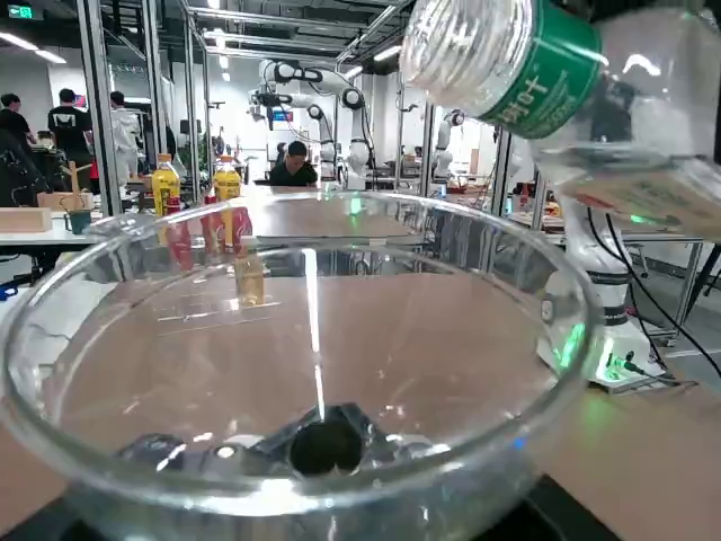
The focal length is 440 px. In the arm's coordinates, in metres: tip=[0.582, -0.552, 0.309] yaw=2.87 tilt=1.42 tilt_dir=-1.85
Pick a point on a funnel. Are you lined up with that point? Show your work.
Funnel: at (305, 339)
Going straight down, the gripper lands at: (339, 418)
Error right in the picture ≈ -0.012 m
Error up in the picture ≈ 0.011 m
Picture right, in the arm's axes = (cos(yaw), sin(yaw)) = (cos(2.87), sin(2.87)) = (-0.963, 0.268)
Picture up, in the arm's axes = (-sin(yaw), cos(yaw)) = (-0.268, -0.963)
Move = error right · picture right + error up · picture up = -0.012 · (-0.963, 0.268) + 0.011 · (-0.268, -0.963) = (0.009, -0.014) m
New position = tip + move = (0.582, -0.552) + (0.009, -0.014) = (0.591, -0.566) m
Distance to move = √(0.009² + (-0.014)²) = 0.017 m
Lined up (within 0.02 m)? 0.017 < 0.02, so yes
